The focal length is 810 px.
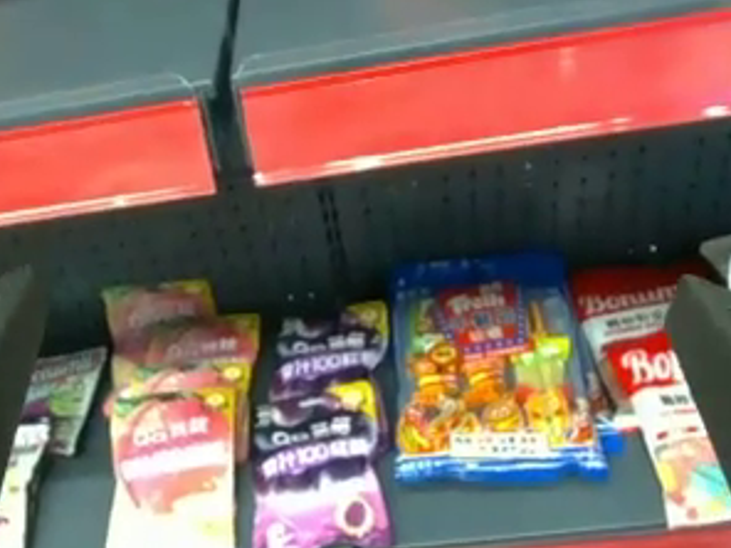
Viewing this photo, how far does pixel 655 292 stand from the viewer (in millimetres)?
745

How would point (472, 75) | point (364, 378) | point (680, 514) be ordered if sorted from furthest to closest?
point (364, 378)
point (680, 514)
point (472, 75)

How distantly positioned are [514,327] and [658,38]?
0.408 metres

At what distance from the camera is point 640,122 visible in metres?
0.335

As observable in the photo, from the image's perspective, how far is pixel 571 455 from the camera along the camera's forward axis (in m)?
0.620

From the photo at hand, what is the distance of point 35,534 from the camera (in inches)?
26.03

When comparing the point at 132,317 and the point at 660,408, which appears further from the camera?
the point at 132,317

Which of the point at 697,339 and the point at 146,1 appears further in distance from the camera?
the point at 146,1

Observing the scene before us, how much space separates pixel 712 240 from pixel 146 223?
21.11 inches

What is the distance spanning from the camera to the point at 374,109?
13.21 inches

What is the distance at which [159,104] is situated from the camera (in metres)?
0.342

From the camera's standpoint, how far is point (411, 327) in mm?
724

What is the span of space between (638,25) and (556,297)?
43.4cm

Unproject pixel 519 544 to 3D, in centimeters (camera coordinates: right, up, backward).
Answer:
(11.5, -20.3, -60.1)

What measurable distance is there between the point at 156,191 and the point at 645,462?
1.502ft

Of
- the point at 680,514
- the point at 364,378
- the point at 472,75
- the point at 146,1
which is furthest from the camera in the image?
the point at 364,378

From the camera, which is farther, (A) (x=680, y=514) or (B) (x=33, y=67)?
(A) (x=680, y=514)

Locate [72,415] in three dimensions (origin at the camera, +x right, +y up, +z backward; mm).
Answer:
(-275, -134, -734)

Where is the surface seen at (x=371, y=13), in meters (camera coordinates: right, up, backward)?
(0.002, 0.111, -0.359)

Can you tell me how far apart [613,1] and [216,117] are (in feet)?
0.541

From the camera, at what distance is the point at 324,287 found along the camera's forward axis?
2.651ft

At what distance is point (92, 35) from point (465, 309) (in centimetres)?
42.7

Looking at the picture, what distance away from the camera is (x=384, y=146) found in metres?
0.338
